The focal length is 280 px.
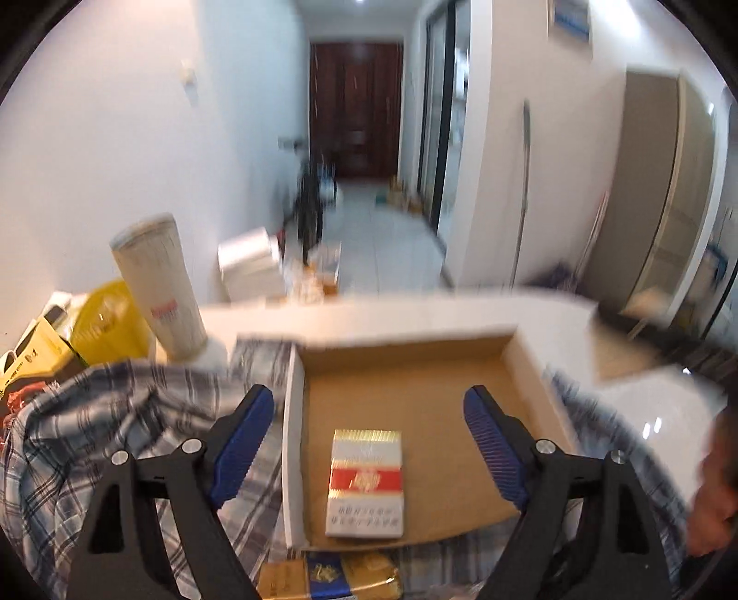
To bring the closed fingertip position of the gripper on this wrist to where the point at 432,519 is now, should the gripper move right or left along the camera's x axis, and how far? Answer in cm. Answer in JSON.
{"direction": "right", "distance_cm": 5.1}

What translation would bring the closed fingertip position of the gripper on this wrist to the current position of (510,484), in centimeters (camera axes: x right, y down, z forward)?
(4.1, 1.5, -6.7)

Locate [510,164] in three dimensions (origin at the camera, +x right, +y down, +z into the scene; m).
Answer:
(0.692, -0.720, 1.130)

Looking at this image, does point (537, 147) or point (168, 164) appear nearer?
point (168, 164)

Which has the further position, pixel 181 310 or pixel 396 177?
pixel 396 177

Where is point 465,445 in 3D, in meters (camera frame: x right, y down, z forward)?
(0.088, 0.122, 0.229)

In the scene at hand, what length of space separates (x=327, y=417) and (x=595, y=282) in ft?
6.246

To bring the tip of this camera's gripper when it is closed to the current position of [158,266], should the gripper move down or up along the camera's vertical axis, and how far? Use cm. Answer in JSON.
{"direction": "up", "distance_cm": 8.0}

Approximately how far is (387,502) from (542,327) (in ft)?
1.130

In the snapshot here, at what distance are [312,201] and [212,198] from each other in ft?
3.739

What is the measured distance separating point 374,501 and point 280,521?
80 millimetres

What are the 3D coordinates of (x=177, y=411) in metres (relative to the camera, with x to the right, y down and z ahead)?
(-0.185, 0.096, 0.216)

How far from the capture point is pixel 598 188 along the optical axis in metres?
1.152

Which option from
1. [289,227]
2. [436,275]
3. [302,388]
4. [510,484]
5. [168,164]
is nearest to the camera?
[510,484]

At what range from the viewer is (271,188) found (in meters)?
1.975

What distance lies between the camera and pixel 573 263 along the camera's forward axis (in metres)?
1.473

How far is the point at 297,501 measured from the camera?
0.173m

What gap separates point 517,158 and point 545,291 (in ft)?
2.597

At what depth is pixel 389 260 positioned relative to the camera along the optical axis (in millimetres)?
2041

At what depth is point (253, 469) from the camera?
208 mm

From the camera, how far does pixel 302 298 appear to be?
4.427 ft

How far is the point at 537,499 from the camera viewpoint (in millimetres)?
49

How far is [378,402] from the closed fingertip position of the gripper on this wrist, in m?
0.144

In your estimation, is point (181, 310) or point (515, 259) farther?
point (515, 259)

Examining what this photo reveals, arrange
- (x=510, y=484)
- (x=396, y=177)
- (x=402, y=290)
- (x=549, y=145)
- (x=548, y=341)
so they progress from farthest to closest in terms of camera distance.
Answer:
(x=396, y=177), (x=402, y=290), (x=549, y=145), (x=548, y=341), (x=510, y=484)

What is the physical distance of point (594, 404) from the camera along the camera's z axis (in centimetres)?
23.0

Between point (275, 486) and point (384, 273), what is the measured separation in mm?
1772
